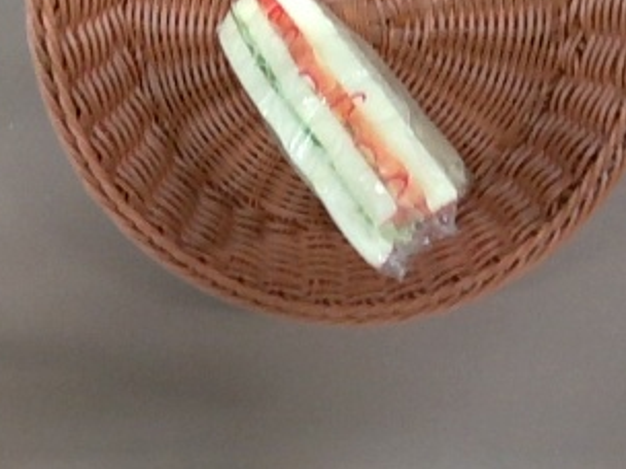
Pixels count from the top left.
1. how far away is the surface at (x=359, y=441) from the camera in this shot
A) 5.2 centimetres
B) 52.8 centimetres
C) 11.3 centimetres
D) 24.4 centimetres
B
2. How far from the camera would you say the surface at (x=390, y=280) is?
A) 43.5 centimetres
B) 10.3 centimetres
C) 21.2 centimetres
A
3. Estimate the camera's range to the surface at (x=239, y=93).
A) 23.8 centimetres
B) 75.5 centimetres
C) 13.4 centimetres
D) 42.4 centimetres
D
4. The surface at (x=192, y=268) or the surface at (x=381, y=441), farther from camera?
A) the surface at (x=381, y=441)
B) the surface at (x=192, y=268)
A
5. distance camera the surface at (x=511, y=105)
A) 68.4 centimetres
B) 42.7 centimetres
B
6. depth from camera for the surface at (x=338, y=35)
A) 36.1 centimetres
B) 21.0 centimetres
A
